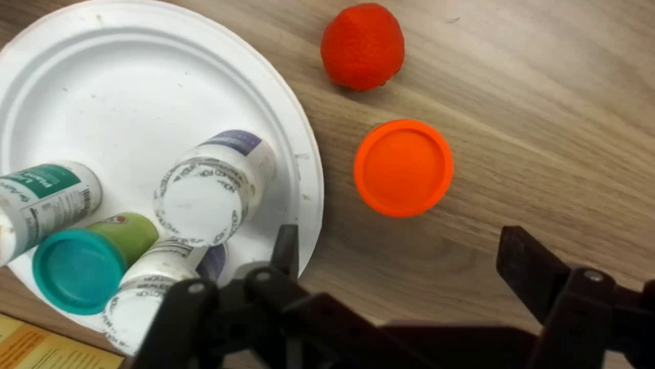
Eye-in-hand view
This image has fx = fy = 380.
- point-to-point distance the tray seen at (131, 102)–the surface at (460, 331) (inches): 9.1
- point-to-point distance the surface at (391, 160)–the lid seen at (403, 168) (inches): 0.3
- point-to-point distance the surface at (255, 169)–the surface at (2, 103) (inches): 6.5
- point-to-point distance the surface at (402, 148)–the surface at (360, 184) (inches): 1.1
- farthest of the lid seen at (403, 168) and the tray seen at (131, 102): tray
